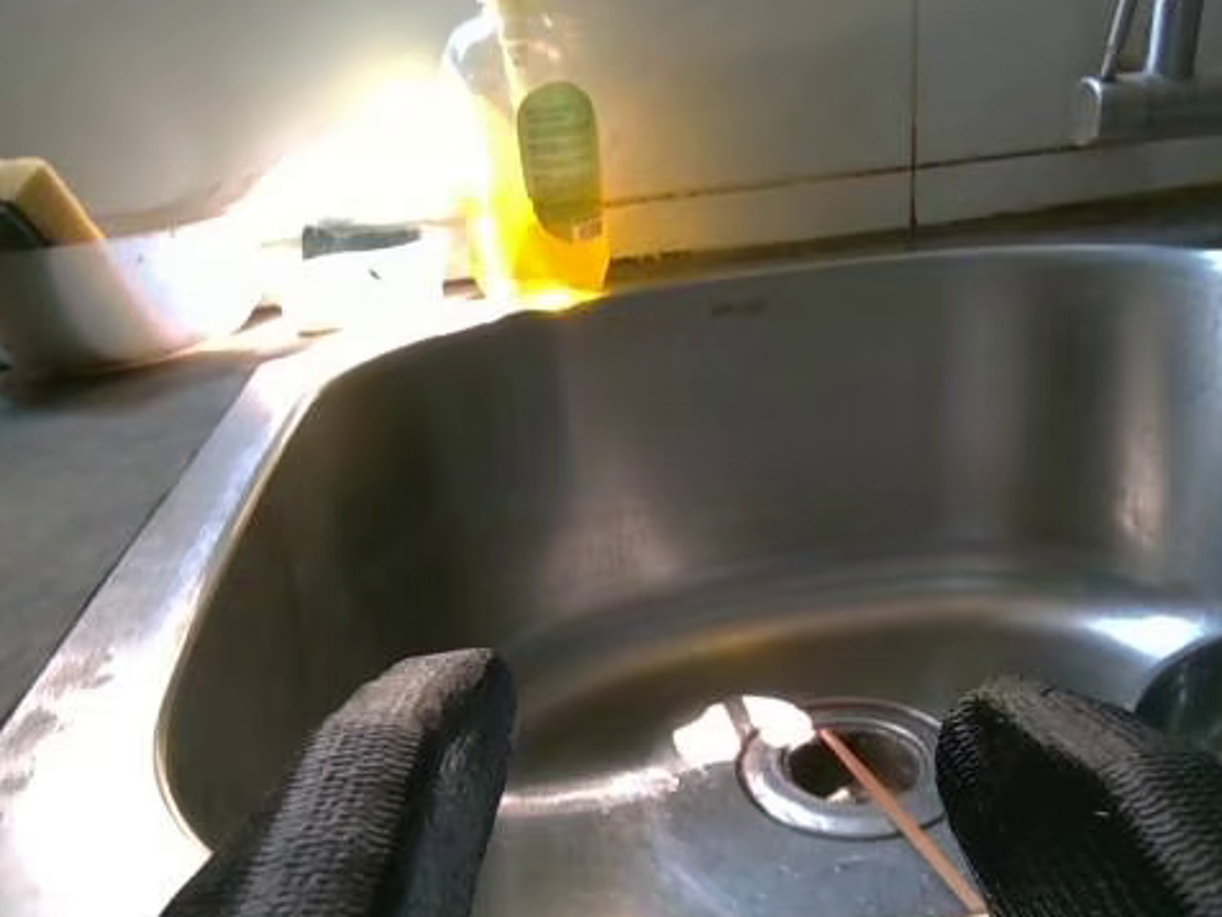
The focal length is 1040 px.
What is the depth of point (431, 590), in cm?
46.9
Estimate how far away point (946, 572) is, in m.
0.59
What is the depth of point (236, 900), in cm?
6.2
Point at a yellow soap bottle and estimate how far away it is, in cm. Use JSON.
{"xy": [529, 126], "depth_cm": 47.2}
